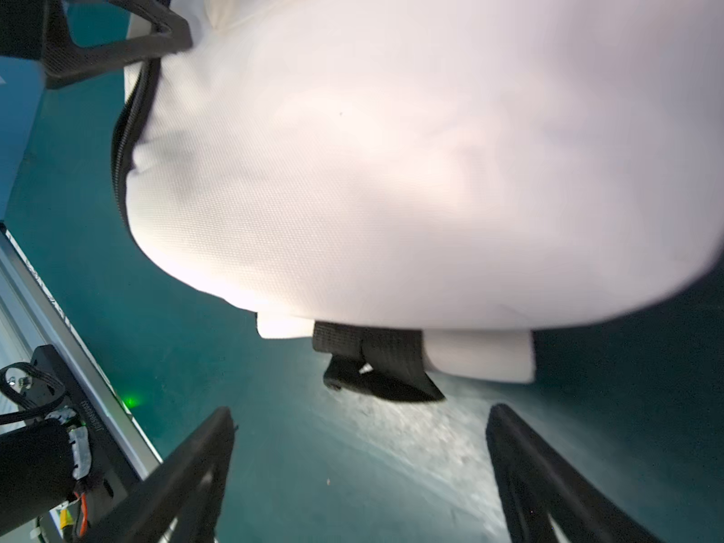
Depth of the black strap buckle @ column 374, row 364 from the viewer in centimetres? Its depth is about 12.5 cm.
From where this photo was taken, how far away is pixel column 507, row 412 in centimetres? 9.0 cm.
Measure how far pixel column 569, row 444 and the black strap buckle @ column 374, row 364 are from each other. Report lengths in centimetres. About 8.7 cm.
